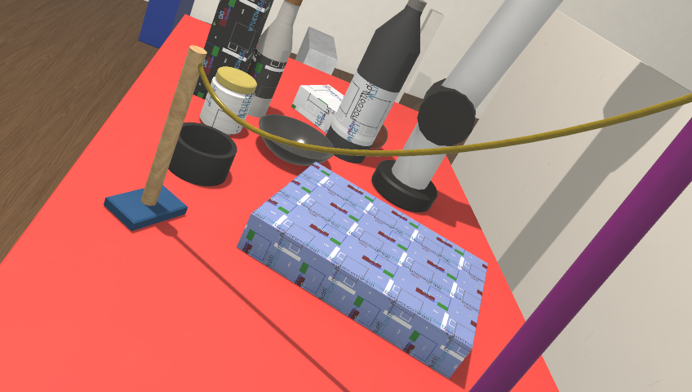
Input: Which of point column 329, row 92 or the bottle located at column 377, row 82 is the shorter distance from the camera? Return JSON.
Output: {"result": "bottle located at column 377, row 82"}
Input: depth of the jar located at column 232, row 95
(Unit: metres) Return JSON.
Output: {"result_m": 0.887}
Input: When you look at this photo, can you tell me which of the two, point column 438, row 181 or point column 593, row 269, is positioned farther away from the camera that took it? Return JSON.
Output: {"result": "point column 438, row 181"}
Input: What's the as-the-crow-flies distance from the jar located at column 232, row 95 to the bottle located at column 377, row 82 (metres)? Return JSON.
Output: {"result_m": 0.254}
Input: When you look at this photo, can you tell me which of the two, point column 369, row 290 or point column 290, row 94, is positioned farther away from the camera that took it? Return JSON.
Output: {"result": "point column 290, row 94"}
